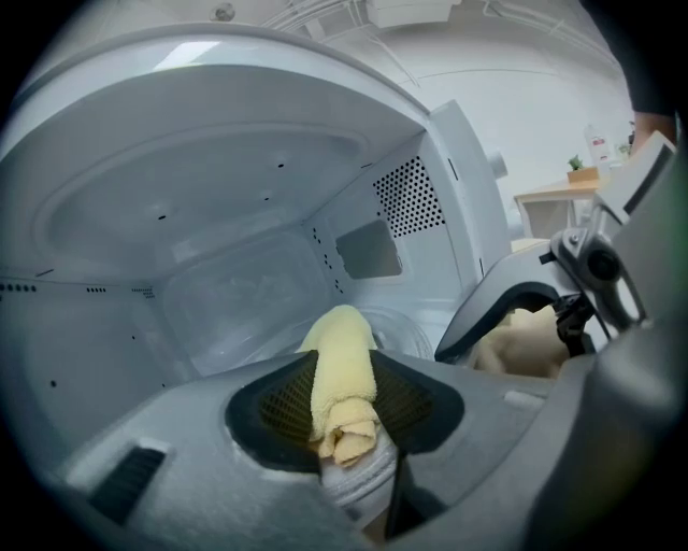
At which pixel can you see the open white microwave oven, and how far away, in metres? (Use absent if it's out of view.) [215, 215], 0.150 metres
